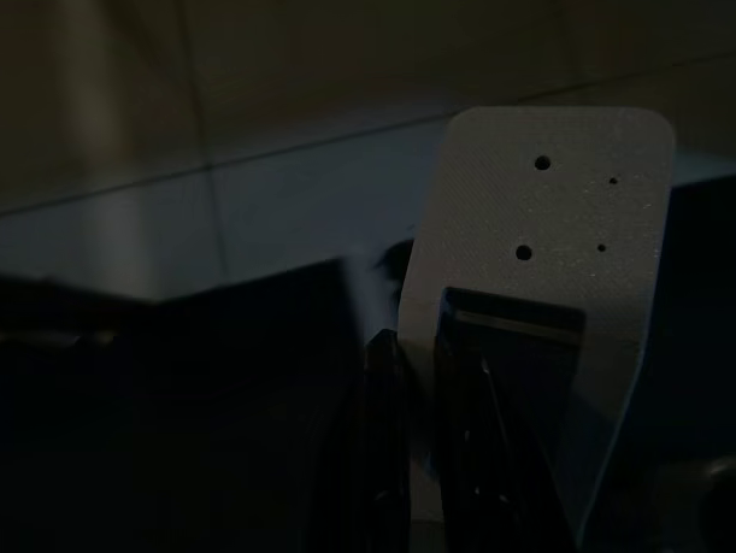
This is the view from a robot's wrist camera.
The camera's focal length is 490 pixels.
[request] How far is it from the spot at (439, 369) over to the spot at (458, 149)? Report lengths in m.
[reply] Close to 0.053 meters.
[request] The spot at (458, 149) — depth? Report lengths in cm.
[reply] It's about 11.6 centimeters away.
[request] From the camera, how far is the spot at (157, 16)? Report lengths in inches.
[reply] 32.0 inches, roughly.
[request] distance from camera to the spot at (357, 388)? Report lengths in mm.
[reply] Somewhere near 86 millimeters.
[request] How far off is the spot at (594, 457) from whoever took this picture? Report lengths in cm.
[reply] Around 9.8 centimeters.
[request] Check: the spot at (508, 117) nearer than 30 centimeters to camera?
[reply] Yes
